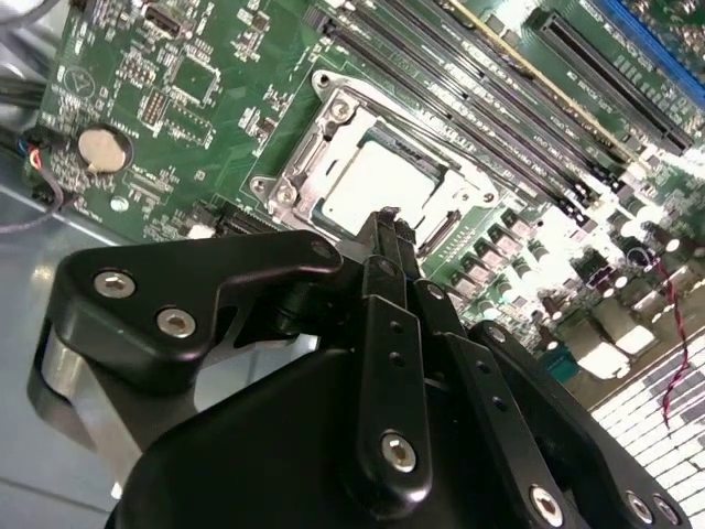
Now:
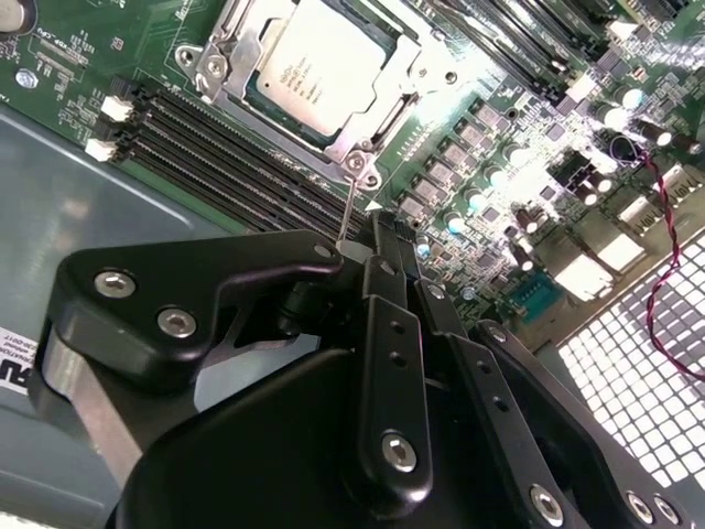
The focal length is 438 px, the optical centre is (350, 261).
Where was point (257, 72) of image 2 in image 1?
[322, 199]
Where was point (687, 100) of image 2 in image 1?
[692, 210]
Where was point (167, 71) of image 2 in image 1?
[242, 195]
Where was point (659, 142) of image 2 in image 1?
[668, 248]
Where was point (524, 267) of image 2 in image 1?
[550, 346]
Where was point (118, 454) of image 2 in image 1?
on the gripper
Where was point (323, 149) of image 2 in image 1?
hidden
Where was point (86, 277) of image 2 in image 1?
on the gripper
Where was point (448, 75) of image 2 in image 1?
[487, 195]
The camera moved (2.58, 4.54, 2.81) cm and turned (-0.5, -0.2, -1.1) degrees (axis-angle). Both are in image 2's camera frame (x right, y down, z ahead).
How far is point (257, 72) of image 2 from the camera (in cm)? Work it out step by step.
In image 1: (322, 199)
Lens distortion: small
With the camera's turn undone = (322, 199) rotated by (0.5, 0.2, 1.1) degrees = (325, 195)
Parallax in y = 195 - 72 = 123 px
Pixels from centre = 195 - 261 = -66 px
Depth = (focal length · move down - pixels from centre · move ahead) / parallax = (438 · 4.54 - (-66) · 2.81) / 123 = (1988.52 - (-185.46)) / 123 = 2173.98 / 123 = 17.7 cm
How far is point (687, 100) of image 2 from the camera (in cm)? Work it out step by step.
In image 1: (692, 210)
Lens distortion: small
With the camera's turn undone = (692, 210) rotated by (0.5, 0.2, 1.1) degrees = (696, 213)
Parallax in y = 213 - 100 = 113 px
Pixels from centre = 213 - 261 = -48 px
Depth = (focal length · move down - pixels from centre · move ahead) / parallax = (438 · 4.54 - (-48) · 2.81) / 113 = (1988.52 - (-134.88)) / 113 = 2123.4 / 113 = 18.8 cm
